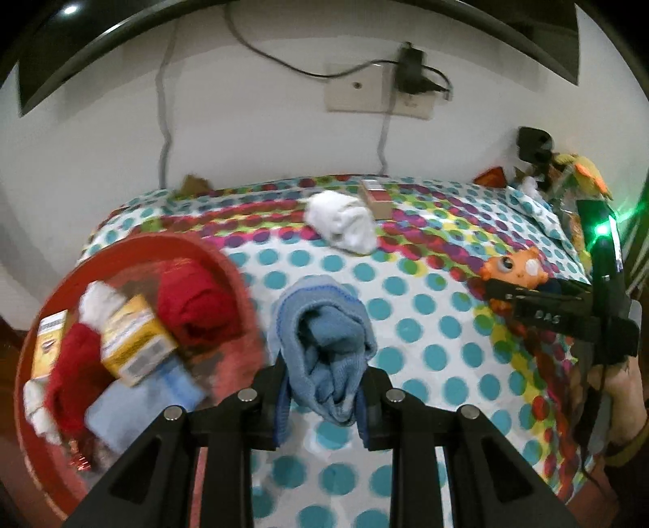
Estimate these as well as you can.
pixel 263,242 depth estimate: 0.28 meters
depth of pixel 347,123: 0.33 meters
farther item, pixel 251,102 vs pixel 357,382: pixel 251,102
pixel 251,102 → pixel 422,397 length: 0.41 meters
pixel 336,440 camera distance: 0.14 meters
